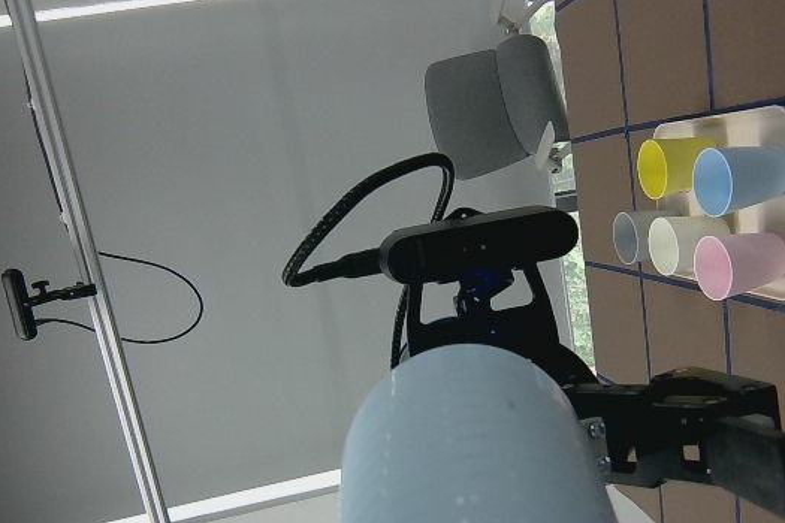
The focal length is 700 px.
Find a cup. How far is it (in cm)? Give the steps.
Position in the image: (734, 177)
Edge pixels: (742, 146), (745, 206)
Span in pixels = √((745 − 742)² + (206 − 146)²) = 60 px
True span ≈ 6.5 cm
Depth = focal length × true span ÷ span in pixels = 700 × 6.5 ÷ 60 = 75.8 cm
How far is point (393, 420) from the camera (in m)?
0.172
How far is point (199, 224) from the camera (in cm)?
222.3
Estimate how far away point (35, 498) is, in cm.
229.7
